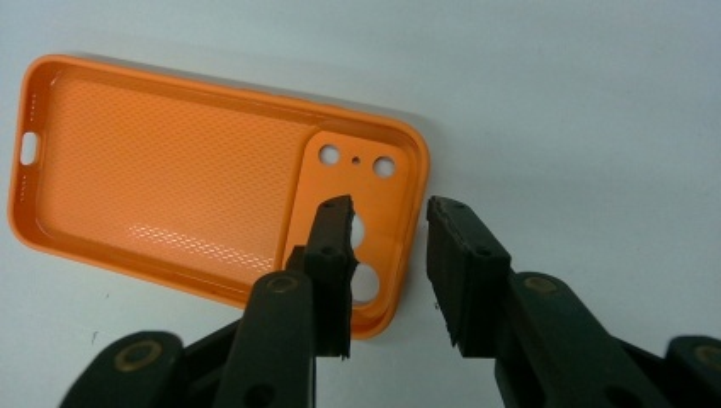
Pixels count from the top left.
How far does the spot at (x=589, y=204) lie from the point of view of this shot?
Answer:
~12.7cm.
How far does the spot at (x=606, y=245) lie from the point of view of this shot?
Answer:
~12.7cm.
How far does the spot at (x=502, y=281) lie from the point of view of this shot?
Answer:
~7.2cm.
